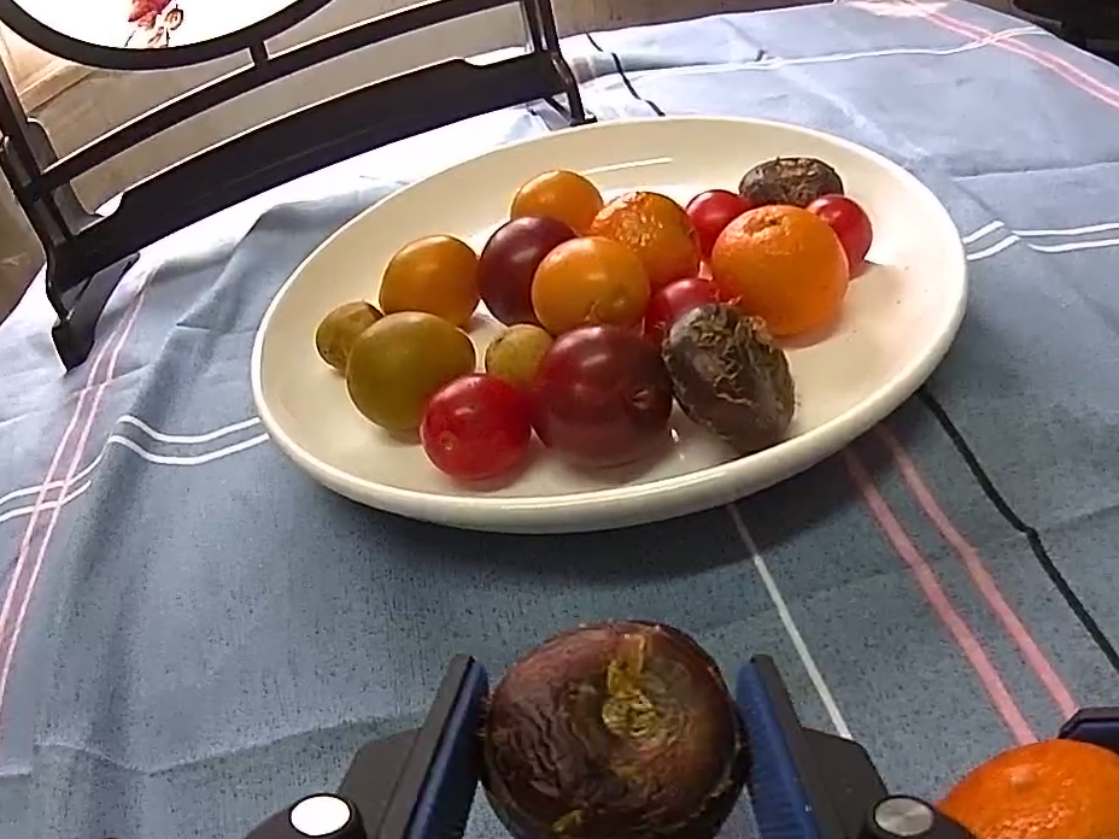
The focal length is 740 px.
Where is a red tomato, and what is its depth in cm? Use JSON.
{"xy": [475, 427], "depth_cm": 19.7}
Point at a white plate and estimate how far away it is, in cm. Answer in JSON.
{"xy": [294, 383], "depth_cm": 24.0}
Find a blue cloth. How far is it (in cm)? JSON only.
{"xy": [113, 617], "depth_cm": 19.9}
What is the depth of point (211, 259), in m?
0.39
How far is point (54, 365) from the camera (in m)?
0.36
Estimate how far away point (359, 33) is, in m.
0.36
